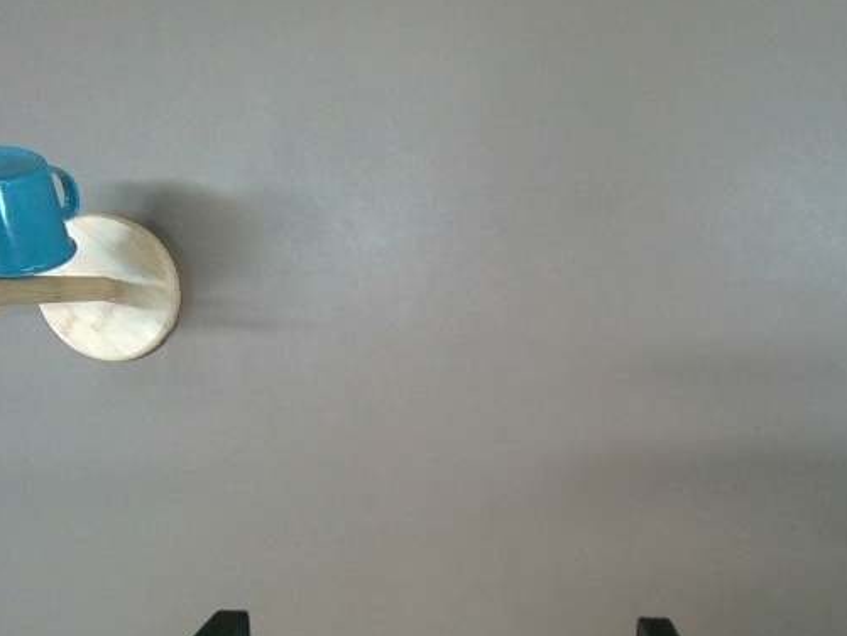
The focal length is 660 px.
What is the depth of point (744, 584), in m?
0.62
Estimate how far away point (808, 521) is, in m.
0.60
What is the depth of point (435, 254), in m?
0.58
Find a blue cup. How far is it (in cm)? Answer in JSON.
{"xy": [9, 213], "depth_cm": 43.7}
